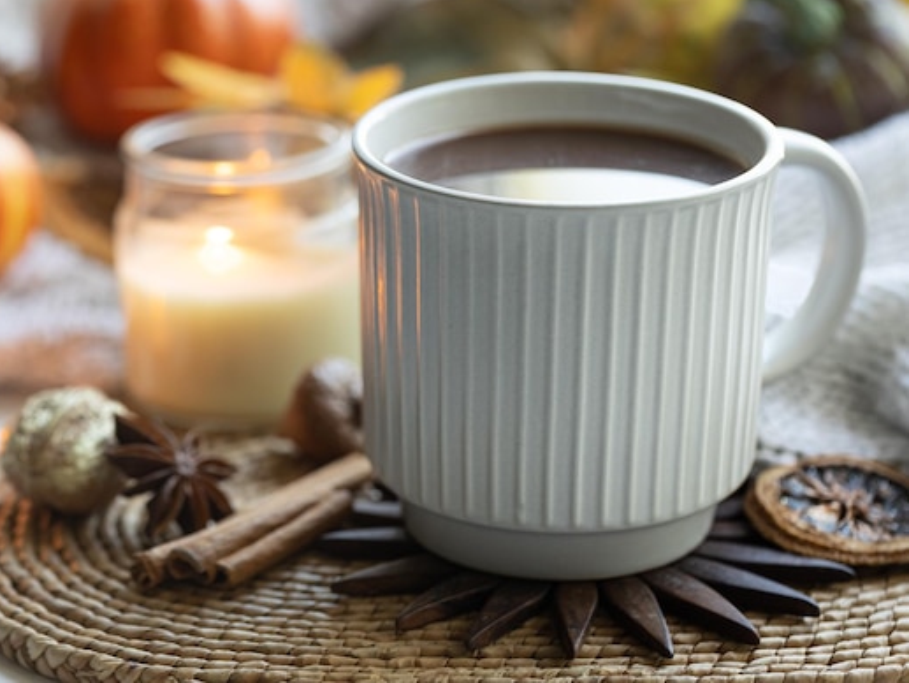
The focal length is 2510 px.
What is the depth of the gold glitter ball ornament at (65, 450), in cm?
54.7
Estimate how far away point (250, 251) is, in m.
0.610
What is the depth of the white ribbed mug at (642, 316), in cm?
49.7
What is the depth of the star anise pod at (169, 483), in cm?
54.5
